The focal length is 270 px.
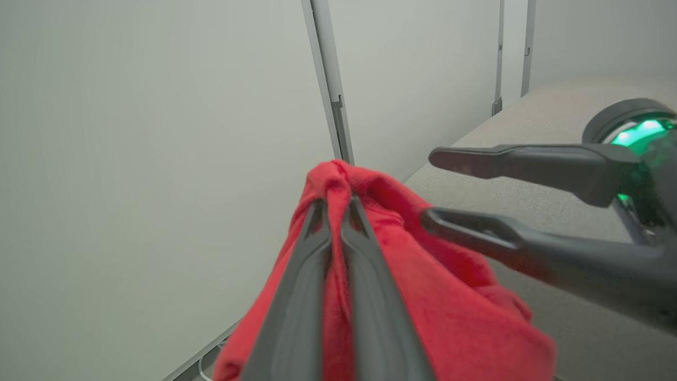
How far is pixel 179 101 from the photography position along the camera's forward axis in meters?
0.468

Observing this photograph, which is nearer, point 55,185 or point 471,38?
point 55,185

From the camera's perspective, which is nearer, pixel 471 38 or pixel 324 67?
pixel 324 67

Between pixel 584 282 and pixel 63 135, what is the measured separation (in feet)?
1.892

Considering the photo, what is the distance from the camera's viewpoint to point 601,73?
999 millimetres

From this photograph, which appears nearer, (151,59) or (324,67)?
(151,59)

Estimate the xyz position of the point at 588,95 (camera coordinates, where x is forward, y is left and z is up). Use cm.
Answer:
(73.1, -73.9, 28.1)

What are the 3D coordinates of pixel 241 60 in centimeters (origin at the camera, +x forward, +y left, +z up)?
(51.9, 19.4, 26.1)

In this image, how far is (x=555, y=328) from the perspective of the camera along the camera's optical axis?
35.1cm

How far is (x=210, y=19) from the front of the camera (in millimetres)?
465

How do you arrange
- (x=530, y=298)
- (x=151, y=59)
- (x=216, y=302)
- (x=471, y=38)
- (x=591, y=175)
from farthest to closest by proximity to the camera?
(x=471, y=38), (x=216, y=302), (x=151, y=59), (x=530, y=298), (x=591, y=175)

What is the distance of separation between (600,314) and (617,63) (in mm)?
1200

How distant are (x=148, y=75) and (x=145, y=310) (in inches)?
17.31

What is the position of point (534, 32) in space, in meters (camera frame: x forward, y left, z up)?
(1.138, -0.902, 0.726)

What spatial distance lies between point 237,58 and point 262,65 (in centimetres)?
5.4

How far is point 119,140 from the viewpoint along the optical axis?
1.396 ft

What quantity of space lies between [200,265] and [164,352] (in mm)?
200

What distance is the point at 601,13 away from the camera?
0.914 m

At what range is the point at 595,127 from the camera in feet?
0.427

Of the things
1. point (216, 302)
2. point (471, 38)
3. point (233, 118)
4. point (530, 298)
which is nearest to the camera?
point (530, 298)

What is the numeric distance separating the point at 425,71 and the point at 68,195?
99.8cm

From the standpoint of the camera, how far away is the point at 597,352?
12.51 inches

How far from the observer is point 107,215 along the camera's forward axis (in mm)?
439
